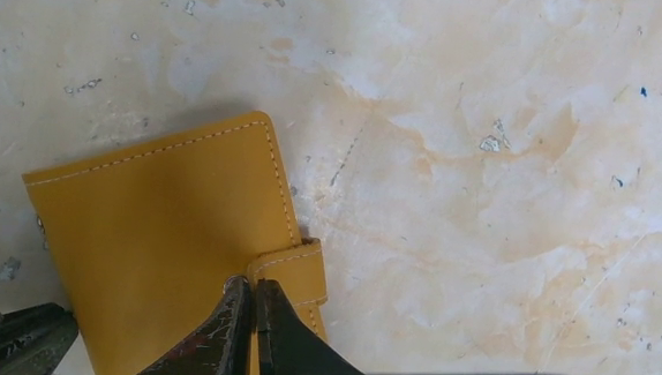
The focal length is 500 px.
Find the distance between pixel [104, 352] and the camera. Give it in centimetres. 16.0 centimetres.
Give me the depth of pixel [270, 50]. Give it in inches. 6.4 inches.
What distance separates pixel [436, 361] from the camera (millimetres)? 200 millimetres.
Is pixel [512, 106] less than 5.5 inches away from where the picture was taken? No.
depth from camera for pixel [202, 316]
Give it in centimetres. 16.8 centimetres.
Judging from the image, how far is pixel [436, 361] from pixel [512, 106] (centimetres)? 10.1 centimetres.
